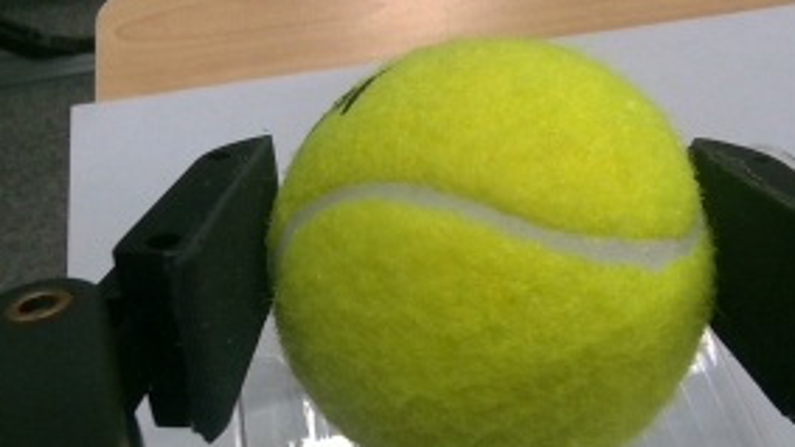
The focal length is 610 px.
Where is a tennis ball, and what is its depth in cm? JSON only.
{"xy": [487, 240], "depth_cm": 7.6}
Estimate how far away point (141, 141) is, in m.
0.252
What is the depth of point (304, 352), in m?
0.090
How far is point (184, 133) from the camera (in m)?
0.256
